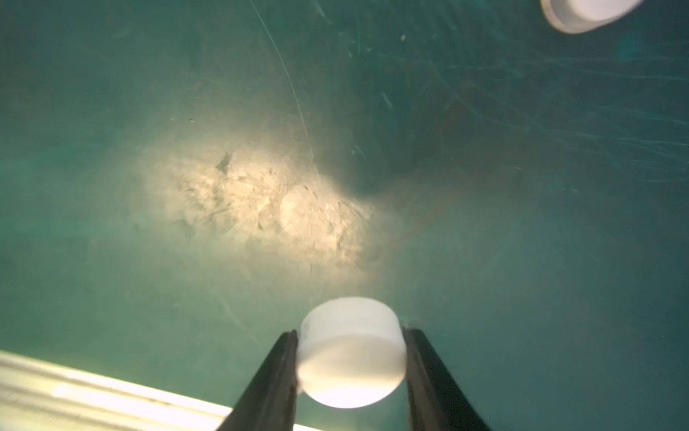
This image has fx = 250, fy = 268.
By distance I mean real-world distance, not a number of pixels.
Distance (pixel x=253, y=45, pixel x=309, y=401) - 25.6 cm
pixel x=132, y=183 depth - 15.4 cm
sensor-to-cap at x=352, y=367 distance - 8.2 cm
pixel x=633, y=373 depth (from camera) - 21.4 cm
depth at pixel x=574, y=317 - 19.2 cm
